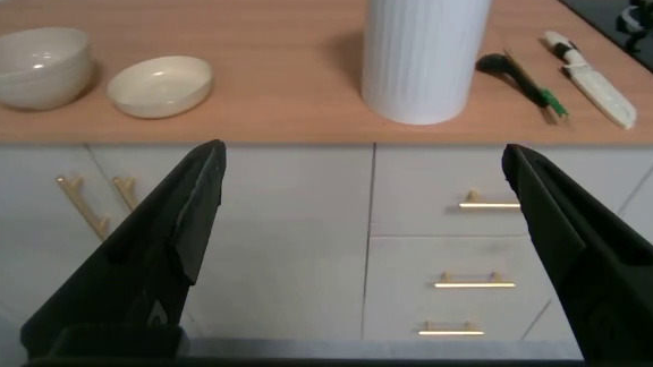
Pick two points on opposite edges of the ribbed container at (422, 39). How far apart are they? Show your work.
True size ~ 13.2 cm
Opposite edges: (365, 36), (479, 43)
Size in pixels = sqrt((479 - 365)**2 + (43 - 36)**2) = 114 px
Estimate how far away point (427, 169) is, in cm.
52.2
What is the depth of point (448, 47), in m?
0.401
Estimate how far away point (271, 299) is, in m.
0.810
